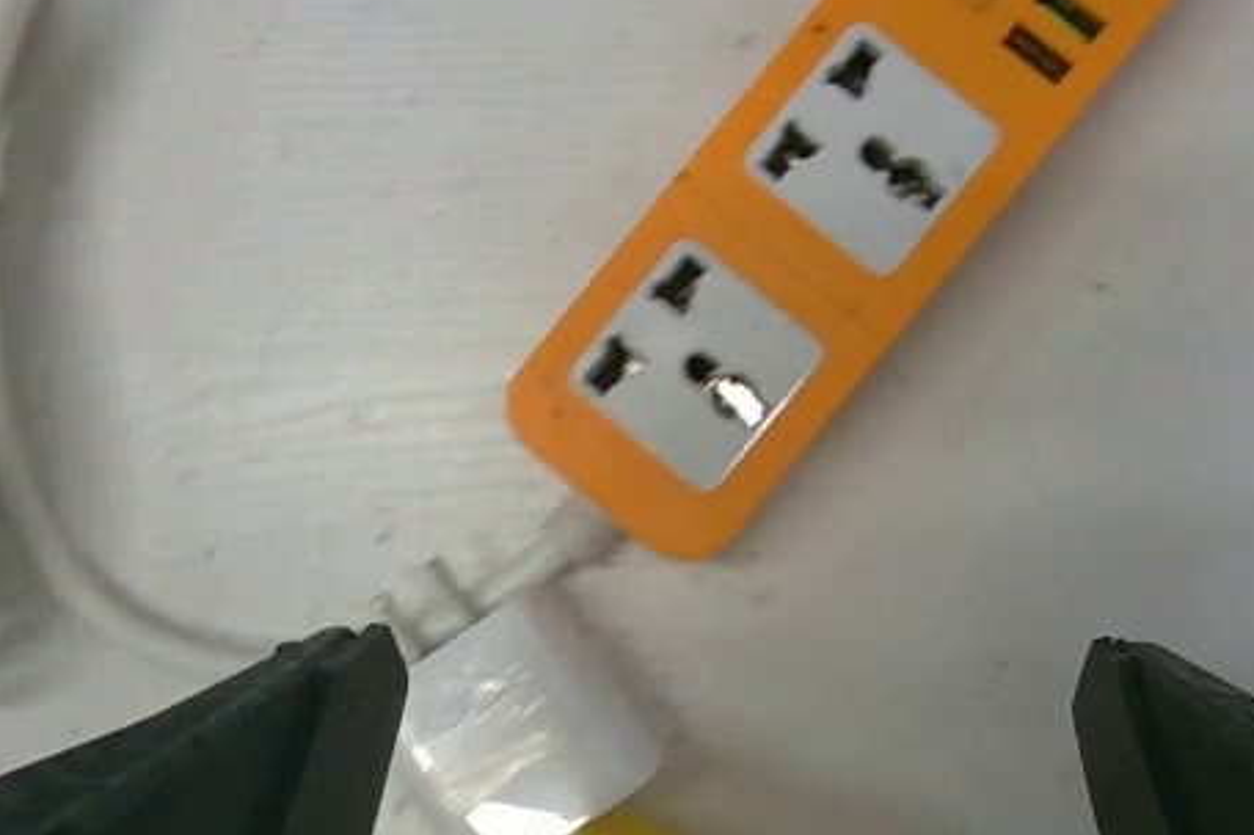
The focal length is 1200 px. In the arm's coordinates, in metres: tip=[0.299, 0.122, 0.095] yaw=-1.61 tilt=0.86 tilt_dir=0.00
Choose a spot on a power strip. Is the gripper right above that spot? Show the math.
Power strip: pixel (899, 119)
Spot straight below the gripper: (756, 590)
Gap right in the image: about 0.026 m
Gap up in the image: about 0.086 m
Image right, in the arm's axes = (cos(yaw), sin(yaw)) = (cos(-1.61), sin(-1.61)) = (-0.039, -0.999)
Image up, in the arm's axes = (-sin(yaw), cos(yaw)) = (0.999, -0.039)
Move = gap right * image right + gap up * image up = 0.026 * (-0.039, -0.999) + 0.086 * (0.999, -0.039) = (0.085, -0.029) m
Goal = tip + move = (0.299, 0.122) + (0.085, -0.029) = (0.384, 0.093) m
Distance to move = sqrt(0.085^2 + (-0.029)^2) = 0.090 m
Lined up (within 0.02 m)? 0.090 >= 0.02, so no
